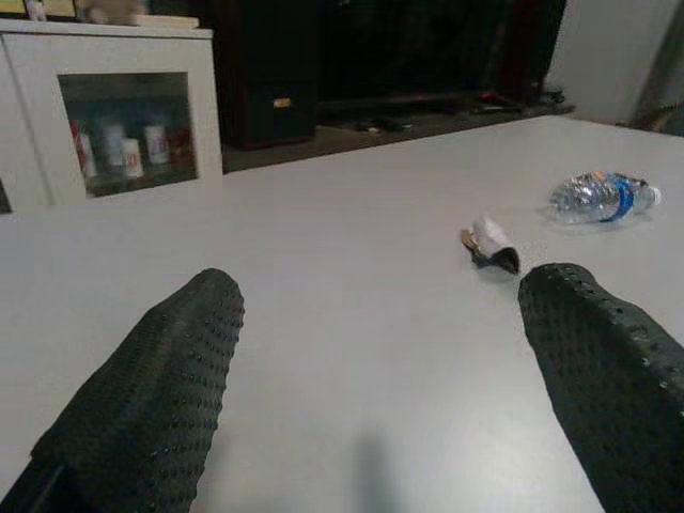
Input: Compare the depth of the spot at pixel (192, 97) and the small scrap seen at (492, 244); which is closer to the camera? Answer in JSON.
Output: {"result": "small scrap seen at (492, 244)"}
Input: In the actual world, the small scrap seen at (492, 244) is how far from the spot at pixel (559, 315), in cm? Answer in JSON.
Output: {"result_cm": 31.9}
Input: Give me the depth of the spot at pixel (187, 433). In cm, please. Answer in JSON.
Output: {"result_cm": 6.9}
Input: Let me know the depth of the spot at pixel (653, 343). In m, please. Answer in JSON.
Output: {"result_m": 0.065}
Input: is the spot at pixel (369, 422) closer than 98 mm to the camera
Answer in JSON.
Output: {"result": false}
